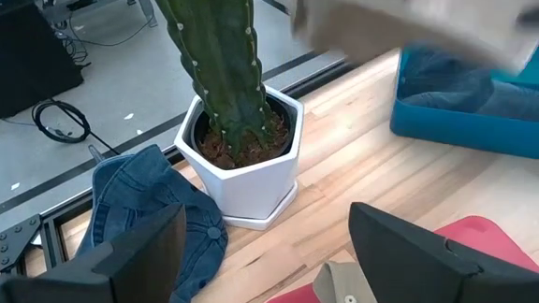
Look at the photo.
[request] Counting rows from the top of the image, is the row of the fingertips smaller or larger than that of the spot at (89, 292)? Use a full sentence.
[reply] The row number is smaller for the fingertips.
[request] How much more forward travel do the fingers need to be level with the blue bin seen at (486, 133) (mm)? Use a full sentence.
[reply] Depth-wise, along the approach, the blue bin lies in front of the fingers by 300 millimeters.
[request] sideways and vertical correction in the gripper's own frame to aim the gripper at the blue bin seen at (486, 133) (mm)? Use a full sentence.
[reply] To line the gripper up with the blue bin seen at (486, 133) in its own frame, it should move 318 millimeters right and 42 millimeters down.
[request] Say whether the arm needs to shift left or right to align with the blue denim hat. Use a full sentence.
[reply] To reach the blue denim hat, the hand has to go left.
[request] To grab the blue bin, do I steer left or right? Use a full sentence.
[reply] In the photo, the blue bin is found to the right of the gripper.
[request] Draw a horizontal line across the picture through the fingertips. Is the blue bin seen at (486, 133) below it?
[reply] No.
